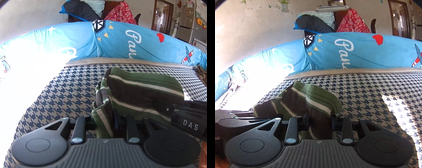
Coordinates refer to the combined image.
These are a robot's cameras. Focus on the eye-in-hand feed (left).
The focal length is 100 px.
Checking: how far is the dark jacket at (80, 10) from my camera right now? Answer: 82.3 cm.
Checking: how far is the red floral cloth at (121, 13) from my camera right now? Answer: 85.9 cm.
Checking: how far is the houndstooth bed cover at (64, 98) from my camera right now? Answer: 23.8 cm.
